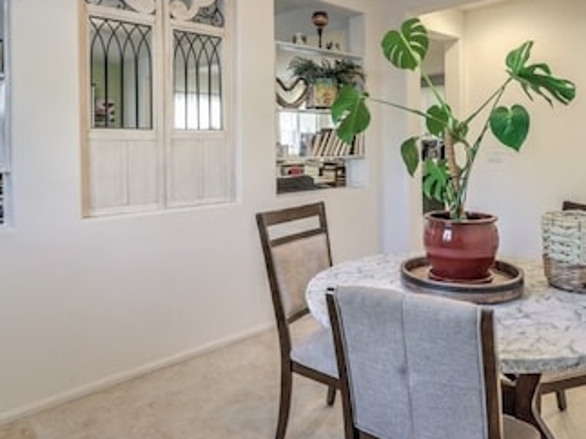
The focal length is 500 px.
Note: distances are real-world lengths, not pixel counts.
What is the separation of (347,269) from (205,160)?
1.45 meters

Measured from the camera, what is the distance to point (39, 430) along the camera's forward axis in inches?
90.9

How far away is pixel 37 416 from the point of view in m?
2.42

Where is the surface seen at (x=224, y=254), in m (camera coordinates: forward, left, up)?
(3.08, 0.40, -0.20)

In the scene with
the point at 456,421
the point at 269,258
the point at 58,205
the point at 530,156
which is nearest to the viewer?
the point at 456,421

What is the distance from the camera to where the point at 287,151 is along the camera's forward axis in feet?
12.6

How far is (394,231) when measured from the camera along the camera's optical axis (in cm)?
400

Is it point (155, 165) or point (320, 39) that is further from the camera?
point (320, 39)

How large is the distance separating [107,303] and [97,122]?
93 cm

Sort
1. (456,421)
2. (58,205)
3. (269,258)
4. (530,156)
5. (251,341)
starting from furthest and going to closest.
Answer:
(530,156)
(251,341)
(58,205)
(269,258)
(456,421)

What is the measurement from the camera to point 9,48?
222 centimetres

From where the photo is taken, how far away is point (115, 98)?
107 inches

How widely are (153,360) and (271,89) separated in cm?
174

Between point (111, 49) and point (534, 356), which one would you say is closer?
point (534, 356)

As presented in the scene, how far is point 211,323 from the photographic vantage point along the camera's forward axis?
3058 mm

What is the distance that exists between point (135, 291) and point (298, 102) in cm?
169

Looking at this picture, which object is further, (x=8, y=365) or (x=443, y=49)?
(x=443, y=49)

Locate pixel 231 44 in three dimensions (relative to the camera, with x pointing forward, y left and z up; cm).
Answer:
(301, 37, 109)

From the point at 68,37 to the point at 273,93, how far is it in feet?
4.14

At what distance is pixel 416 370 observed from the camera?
3.41 ft

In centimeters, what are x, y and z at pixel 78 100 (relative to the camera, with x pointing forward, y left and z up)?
(243, 102, 58)

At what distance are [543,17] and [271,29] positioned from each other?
246 cm

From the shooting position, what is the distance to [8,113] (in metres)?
2.24
